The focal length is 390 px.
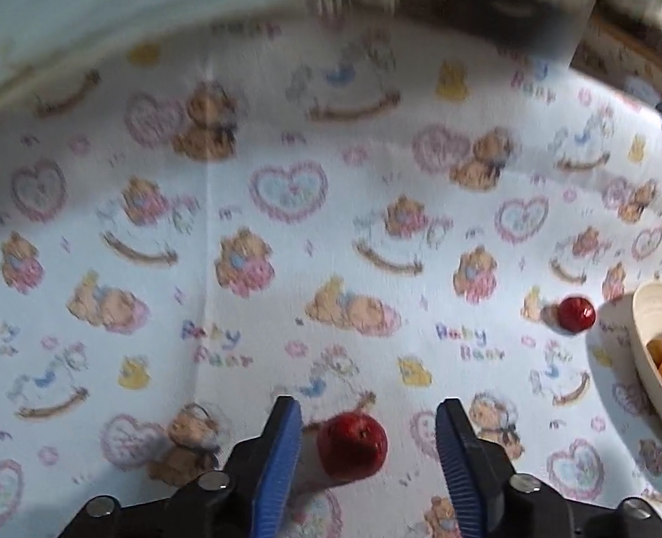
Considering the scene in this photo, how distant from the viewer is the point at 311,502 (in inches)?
4.93

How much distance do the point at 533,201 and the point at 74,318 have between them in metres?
0.261

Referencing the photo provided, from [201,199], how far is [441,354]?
14.1 cm

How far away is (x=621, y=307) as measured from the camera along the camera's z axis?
24.1 centimetres

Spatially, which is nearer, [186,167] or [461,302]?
[186,167]

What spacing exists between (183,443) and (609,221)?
0.276 meters

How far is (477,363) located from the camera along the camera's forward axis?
0.617 ft

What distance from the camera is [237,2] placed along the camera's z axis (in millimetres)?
79

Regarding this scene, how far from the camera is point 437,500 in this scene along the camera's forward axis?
0.129 metres

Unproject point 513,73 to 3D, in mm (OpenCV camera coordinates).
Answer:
(82, -93, 152)

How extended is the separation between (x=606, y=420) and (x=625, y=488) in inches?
1.66

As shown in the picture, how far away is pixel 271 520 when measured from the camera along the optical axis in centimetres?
7.0

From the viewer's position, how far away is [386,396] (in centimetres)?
16.7

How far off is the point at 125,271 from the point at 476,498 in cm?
18.6

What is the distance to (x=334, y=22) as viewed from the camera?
0.137 m

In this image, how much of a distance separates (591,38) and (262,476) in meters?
0.385

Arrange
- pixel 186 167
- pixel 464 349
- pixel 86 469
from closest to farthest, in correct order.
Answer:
1. pixel 86 469
2. pixel 186 167
3. pixel 464 349

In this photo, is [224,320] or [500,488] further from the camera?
[224,320]

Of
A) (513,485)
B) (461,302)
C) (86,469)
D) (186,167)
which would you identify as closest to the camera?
(513,485)

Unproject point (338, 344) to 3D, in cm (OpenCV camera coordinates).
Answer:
(0.4, 3.7, 18.8)

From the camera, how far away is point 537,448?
0.149 m

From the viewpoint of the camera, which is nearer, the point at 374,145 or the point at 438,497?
the point at 438,497

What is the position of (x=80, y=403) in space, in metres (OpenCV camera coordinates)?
(-0.113, 0.056, 0.141)
